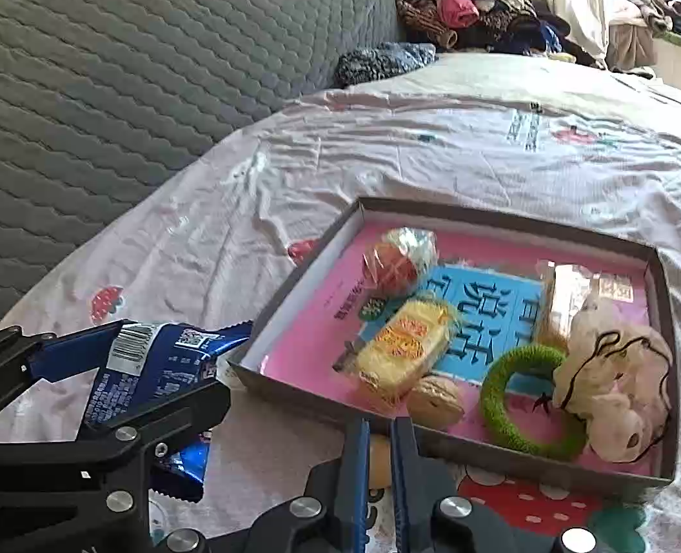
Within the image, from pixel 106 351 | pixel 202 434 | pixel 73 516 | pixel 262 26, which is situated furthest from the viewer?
pixel 262 26

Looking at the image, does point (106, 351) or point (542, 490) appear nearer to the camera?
point (106, 351)

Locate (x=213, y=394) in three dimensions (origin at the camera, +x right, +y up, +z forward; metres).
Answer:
(-0.048, -0.043, 0.138)

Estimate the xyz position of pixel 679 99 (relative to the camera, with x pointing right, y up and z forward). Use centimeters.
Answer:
(101.1, 60.7, 79.9)

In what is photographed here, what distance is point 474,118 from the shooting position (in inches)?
24.64

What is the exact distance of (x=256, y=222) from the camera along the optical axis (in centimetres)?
47.8

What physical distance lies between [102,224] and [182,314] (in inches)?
15.78

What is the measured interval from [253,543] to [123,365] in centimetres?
11.2

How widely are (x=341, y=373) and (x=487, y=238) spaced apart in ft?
0.652

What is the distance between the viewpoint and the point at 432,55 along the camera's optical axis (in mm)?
1220

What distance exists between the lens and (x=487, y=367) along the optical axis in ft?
0.852

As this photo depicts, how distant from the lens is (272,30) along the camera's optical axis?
90.1 cm

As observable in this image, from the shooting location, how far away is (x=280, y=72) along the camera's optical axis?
948 millimetres

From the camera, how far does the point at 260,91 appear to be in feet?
2.975

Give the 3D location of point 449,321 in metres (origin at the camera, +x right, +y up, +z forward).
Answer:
(0.076, -0.031, 0.269)

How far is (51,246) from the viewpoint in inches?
21.46

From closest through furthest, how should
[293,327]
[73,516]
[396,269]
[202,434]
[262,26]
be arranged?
[73,516]
[202,434]
[396,269]
[293,327]
[262,26]

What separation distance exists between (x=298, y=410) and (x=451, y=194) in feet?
0.926

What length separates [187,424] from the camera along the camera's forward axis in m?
0.123

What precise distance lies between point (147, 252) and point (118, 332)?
1.170ft

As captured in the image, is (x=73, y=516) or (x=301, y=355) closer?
(x=73, y=516)

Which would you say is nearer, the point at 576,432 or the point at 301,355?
the point at 576,432

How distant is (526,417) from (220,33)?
95.9 centimetres
